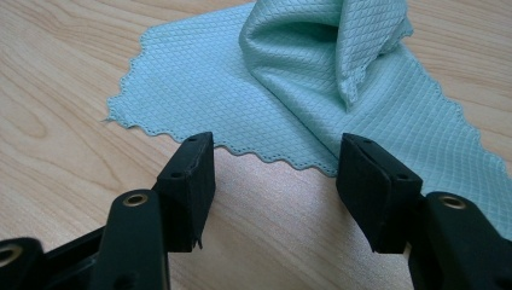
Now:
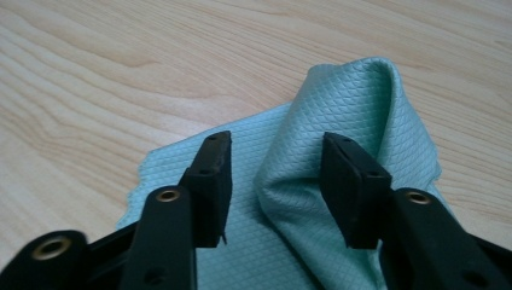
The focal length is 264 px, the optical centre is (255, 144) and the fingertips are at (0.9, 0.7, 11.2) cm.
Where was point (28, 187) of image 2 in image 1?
[46, 59]
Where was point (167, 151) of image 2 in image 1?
[166, 27]
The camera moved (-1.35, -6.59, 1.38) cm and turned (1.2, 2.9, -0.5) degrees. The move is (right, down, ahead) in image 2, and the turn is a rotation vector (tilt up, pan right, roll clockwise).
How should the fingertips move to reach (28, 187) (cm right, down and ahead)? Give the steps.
In image 1: (46, 59)
Lens distortion: small
With the camera's turn undone = (46, 59) rotated by (-1.2, -2.9, 0.5) degrees = (26, 60)
Shift in y = 60 − 187 = -127 px
Pixels from centre = 60 − 144 = -84 px
Depth = (focal length × move down − pixels from centre × move ahead) / shift = (264 × (-6.59) − (-84) × 1.38) / (-127) = (-1739.76 − (-115.92)) / (-127) = -1623.84 / (-127) = 12.8 cm
Right of the camera ≈ -11.2 cm
Down from the camera ≈ 2.1 cm
From the fingertips = (right, down, depth) − fingertips = (-11.2, 2.1, 12.8) − (0.9, 0.7, 11.2) = (-12.1, 1.4, 1.6) cm
Is that point where the fingertips would close? no
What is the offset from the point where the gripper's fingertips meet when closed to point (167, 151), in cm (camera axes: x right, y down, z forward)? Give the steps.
In image 1: (166, 27)
Lens distortion: small
With the camera's turn undone = (166, 27) rotated by (-1.2, -2.9, 0.5) degrees = (153, 31)
Shift in y = 31 − 151 = -120 px
Pixels from centre = 31 − 144 = -113 px
Depth = (focal length × move down − pixels from centre × move ahead) / shift = (264 × (-6.59) − (-113) × 1.38) / (-120) = (-1739.76 − (-155.94)) / (-120) = -1583.82 / (-120) = 13.2 cm
Right of the camera = (x − centre x) × depth / focal length = (167 − 255) × 13.2 / 264 = -4.4 cm
Down from the camera = (y − centre y) × depth / focal length = (151 − 144) × 13.2 / 264 = 0.3 cm
From the fingertips = (right, down, depth) − fingertips = (-4.4, 0.3, 13.2) − (0.9, 0.7, 11.2) = (-5.3, -0.4, 2.0) cm
Is that point where the fingertips would close? no
